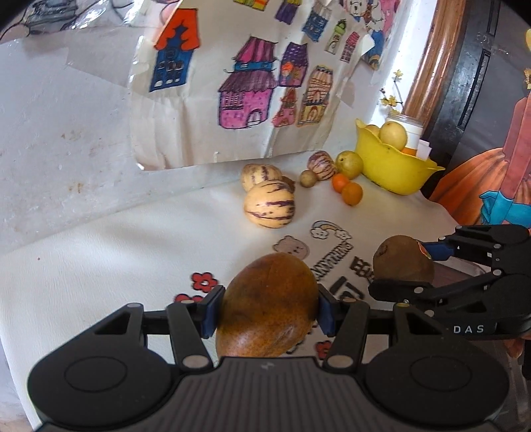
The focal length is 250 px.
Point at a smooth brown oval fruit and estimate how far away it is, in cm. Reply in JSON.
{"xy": [265, 306], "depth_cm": 10.9}
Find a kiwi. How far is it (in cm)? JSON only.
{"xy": [401, 264], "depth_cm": 17.3}
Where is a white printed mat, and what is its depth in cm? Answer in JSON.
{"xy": [116, 259], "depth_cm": 17.2}
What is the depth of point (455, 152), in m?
0.603
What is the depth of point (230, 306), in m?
0.114
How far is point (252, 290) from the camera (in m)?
0.115
